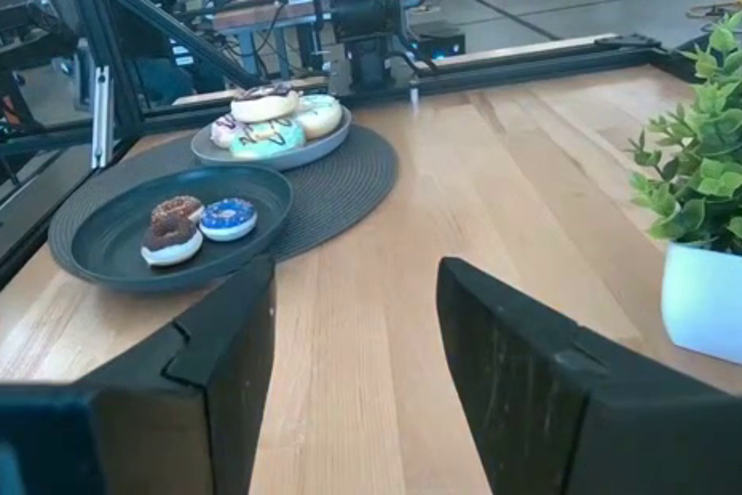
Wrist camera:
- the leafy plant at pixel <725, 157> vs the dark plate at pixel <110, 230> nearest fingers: leafy plant
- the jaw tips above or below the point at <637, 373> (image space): above
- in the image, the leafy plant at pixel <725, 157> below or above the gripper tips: above
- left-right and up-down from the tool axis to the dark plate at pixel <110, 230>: left by 186 mm, down by 129 mm
